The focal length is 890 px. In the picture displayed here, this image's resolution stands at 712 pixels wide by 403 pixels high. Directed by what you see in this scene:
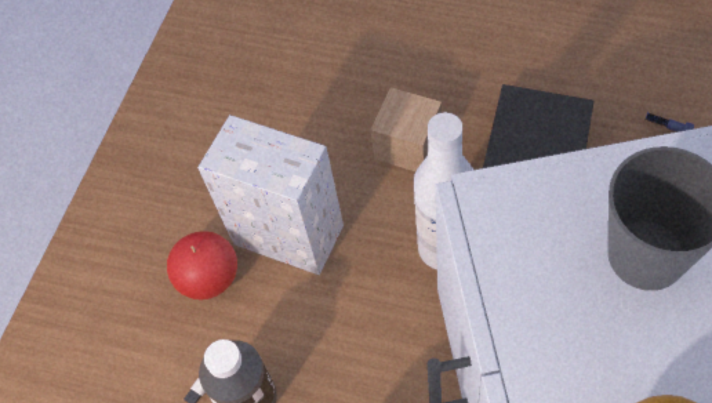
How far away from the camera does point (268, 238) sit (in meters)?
0.921

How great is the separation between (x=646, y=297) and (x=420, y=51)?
0.511m

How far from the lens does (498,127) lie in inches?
38.47

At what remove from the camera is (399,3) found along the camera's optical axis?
3.698 feet

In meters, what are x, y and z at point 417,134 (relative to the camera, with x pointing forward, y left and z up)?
(0.957, -0.066, 0.072)

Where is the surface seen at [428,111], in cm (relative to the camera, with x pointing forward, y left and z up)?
(97.0, -7.9, 9.9)

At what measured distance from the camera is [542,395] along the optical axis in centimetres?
64.2

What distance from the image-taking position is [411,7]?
112.2 cm

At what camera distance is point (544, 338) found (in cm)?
66.2

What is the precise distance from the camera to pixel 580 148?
0.955 m

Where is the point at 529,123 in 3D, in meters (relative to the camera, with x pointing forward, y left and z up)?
(0.976, -0.193, 0.087)

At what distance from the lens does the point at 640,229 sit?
2.272 feet

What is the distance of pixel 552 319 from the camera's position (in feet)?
2.193
